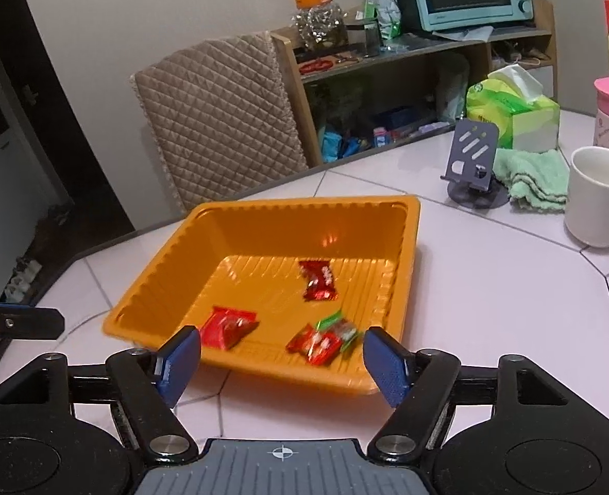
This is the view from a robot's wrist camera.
How far is the white cup at 599,204 from where the picture was taken?
a: 0.139 meters b: 0.298 meters c: 0.638 meters

b

Give the depth of the folded green towel at 532,184 relative to the camera.
a: 1.984 meters b: 1.158 meters c: 0.676 meters d: 0.394 meters

d

Find which of the spot at pixel 485,115 and the spot at pixel 327,67 lies farther from the camera.
a: the spot at pixel 485,115 b: the spot at pixel 327,67

b

From the camera, how far is the spot at pixel 145,277?
a: 0.383 meters b: 0.215 meters

a

How far back from the lens is the spot at pixel 399,382?
a: 0.064 meters b: 0.096 meters

b

Find the depth of the spot at pixel 405,65.
a: 0.633 meters b: 1.282 meters

b

